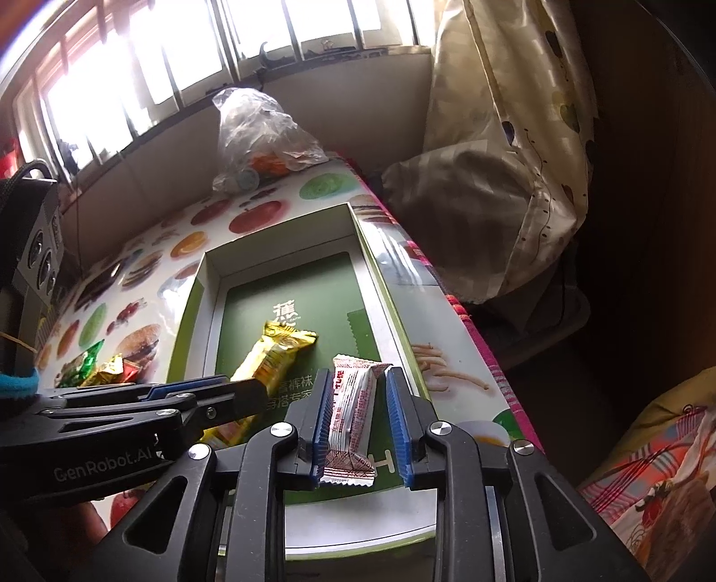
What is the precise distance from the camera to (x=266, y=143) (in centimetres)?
37.2

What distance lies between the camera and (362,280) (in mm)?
210

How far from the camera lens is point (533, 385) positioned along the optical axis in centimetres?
57.6

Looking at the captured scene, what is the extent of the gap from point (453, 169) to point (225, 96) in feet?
1.423

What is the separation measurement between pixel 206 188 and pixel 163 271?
12.05 inches

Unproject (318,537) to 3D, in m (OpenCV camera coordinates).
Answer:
(-0.019, 0.112, 0.097)

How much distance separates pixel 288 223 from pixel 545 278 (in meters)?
0.495

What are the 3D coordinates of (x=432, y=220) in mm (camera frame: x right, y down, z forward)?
(149, -164, 510)

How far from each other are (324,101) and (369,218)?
40.3 cm

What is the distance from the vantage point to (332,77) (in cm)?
43.9

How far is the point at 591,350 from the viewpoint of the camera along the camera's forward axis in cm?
53.9

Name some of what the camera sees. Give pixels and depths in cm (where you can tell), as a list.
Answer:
- white candy [351,403]: 12.7 cm
- clear plastic bag [254,134]
- green wrapper [83,360]

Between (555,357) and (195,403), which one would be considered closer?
(195,403)

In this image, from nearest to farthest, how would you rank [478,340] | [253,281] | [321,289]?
1. [478,340]
2. [321,289]
3. [253,281]

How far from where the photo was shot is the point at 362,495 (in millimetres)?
110

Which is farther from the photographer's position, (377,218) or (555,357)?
(555,357)

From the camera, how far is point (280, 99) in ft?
1.474

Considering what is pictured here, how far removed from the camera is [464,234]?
0.475 meters
